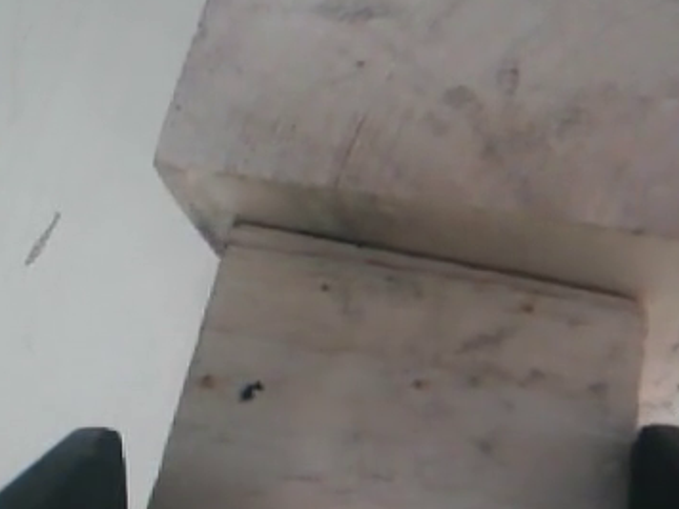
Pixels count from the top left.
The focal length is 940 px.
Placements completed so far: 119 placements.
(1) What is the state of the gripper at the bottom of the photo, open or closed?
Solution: Open, with its fingers apart
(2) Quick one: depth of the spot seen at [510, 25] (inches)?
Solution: approx. 4.6 in
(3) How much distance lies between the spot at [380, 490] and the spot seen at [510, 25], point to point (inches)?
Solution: approx. 2.3 in
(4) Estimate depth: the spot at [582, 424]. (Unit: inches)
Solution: approx. 4.5 in
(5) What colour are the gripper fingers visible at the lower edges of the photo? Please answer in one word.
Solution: Black
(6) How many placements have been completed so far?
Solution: A total of 119 placements have been completed so far.
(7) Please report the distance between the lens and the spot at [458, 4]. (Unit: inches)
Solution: approx. 4.7 in
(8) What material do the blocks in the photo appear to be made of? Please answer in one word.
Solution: Wood
